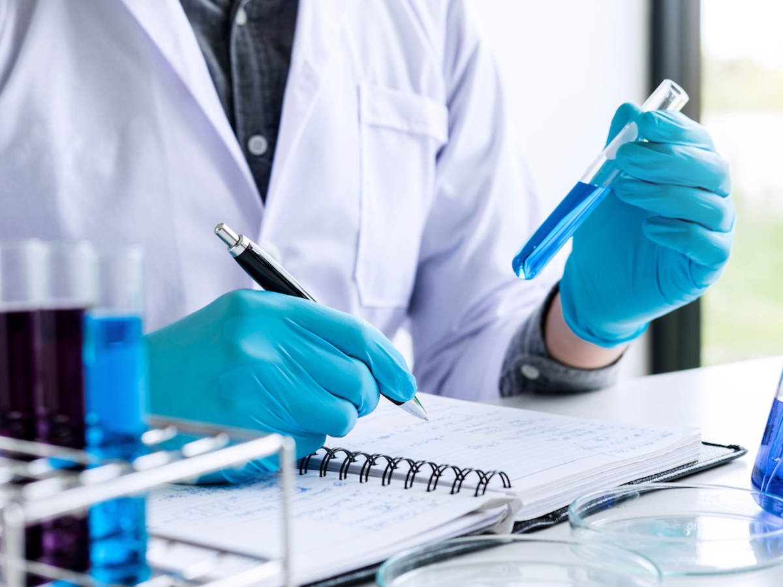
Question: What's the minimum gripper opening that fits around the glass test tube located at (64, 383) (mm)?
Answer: 15 millimeters

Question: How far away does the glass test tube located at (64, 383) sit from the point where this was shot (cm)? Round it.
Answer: 43 centimeters

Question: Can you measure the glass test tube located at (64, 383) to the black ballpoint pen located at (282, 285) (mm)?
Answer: 229 millimeters

